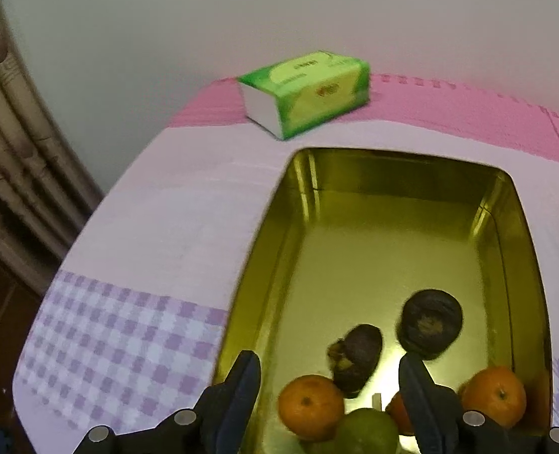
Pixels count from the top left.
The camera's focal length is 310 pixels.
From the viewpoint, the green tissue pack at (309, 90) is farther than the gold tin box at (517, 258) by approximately 14.7 centimetres.
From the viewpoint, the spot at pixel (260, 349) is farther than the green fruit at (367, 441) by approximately 7.5 centimetres.
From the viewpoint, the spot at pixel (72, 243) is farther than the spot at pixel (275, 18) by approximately 50.9 centimetres.
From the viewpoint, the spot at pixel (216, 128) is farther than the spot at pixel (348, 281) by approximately 18.3 centimetres.
